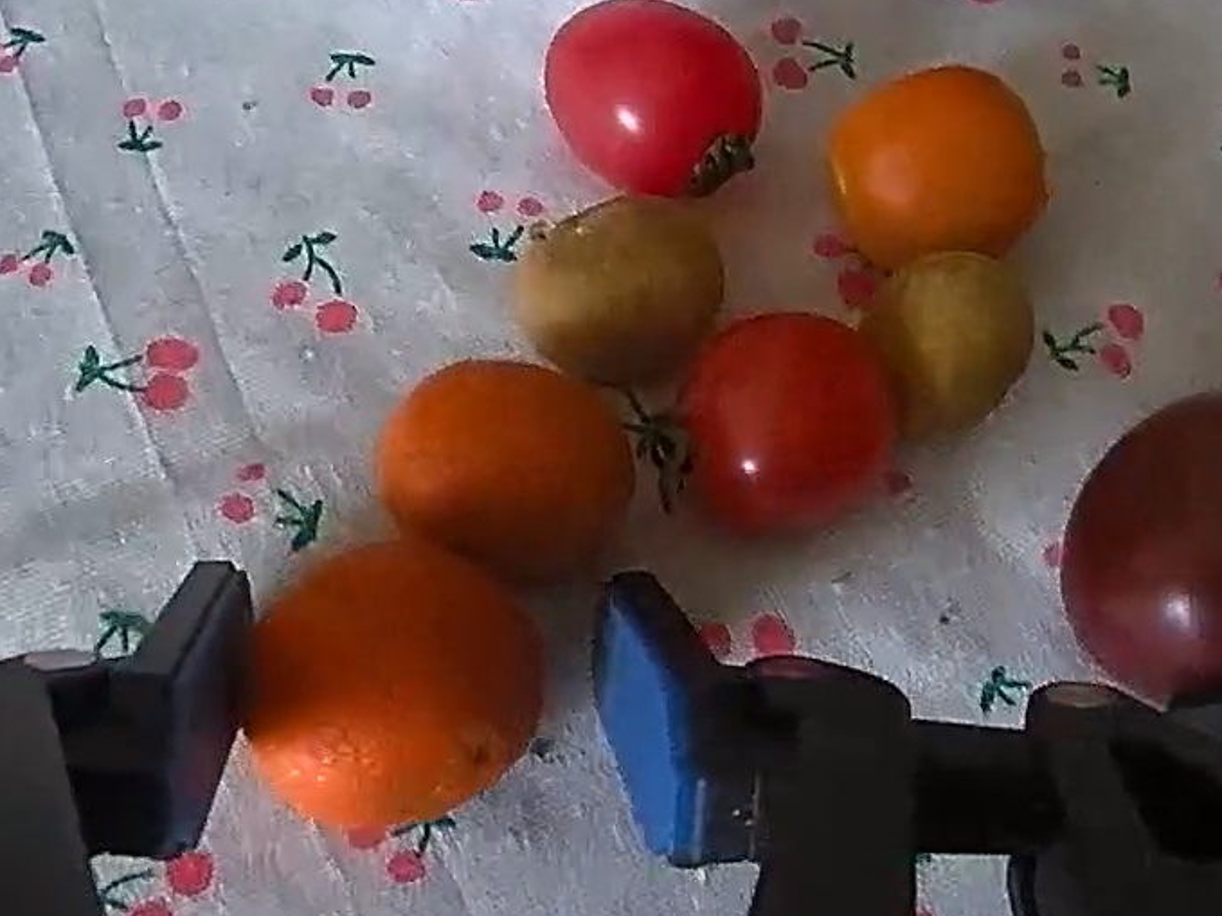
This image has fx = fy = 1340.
What's the actual width across the brown round fruit at x=618, y=294?
=> 29 mm
Please tell me the depth of the brown round fruit at x=618, y=294 as seen from the camera.
=> 175 mm
Estimate depth: the small red tomato at x=648, y=90.
=> 191 mm
